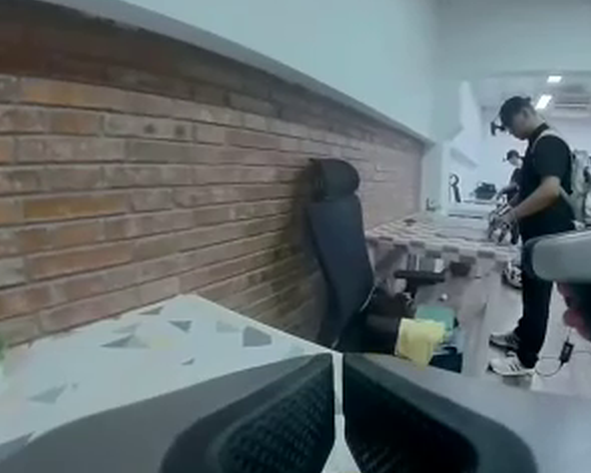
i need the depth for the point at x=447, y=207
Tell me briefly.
106.9 inches or so.
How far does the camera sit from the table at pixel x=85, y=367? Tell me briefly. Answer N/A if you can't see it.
Looks like 19.1 inches.
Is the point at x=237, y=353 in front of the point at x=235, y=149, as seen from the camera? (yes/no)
yes
